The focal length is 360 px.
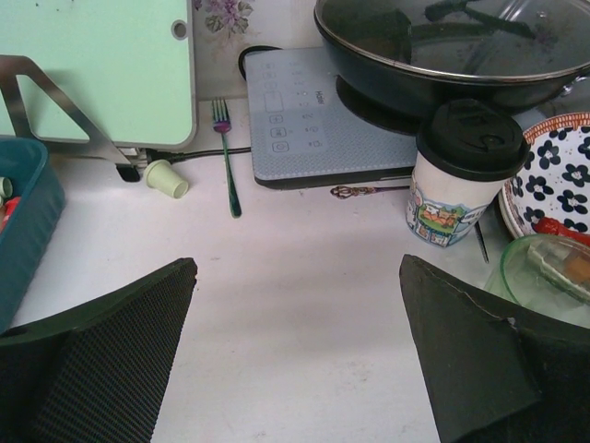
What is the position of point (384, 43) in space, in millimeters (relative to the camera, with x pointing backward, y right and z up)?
(-425, 103, 213)

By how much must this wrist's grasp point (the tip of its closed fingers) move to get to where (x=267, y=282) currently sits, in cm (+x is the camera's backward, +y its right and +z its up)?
(-19.4, -2.3, -3.8)

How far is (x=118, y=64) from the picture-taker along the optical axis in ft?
1.217

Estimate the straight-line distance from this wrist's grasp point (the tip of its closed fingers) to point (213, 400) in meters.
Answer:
0.183

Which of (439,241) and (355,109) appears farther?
(355,109)

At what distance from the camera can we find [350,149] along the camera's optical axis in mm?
394

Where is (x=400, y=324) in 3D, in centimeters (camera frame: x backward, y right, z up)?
(-31.6, 9.0, -8.8)

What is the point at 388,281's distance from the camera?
34.3 cm

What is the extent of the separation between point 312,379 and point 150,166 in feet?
0.927

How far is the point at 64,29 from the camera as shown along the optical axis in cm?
36.5

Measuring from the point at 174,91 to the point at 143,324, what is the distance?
13.01 inches

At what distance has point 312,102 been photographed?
0.452 meters

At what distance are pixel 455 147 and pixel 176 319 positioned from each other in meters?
0.242

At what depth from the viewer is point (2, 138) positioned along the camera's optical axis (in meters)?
0.380

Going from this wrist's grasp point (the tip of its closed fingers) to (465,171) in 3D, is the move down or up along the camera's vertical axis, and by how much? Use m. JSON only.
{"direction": "up", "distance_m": 0.059}

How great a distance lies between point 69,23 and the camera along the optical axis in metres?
0.362

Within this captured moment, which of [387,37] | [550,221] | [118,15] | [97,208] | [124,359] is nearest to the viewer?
[124,359]

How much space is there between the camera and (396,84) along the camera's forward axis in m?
0.337

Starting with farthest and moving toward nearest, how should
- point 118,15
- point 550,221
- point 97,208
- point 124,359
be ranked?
point 97,208 > point 118,15 > point 550,221 > point 124,359

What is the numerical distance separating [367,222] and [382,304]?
96mm

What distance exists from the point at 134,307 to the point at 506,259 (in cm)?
25.6

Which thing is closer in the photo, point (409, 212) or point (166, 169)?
point (409, 212)

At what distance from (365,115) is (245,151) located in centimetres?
15.6

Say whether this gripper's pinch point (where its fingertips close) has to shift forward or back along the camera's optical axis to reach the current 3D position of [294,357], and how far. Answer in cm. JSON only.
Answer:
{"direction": "forward", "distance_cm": 14.9}

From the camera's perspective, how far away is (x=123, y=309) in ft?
0.306

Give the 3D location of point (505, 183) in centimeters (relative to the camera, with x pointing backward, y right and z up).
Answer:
(-32.9, 19.1, 3.7)

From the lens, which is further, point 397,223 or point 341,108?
point 341,108
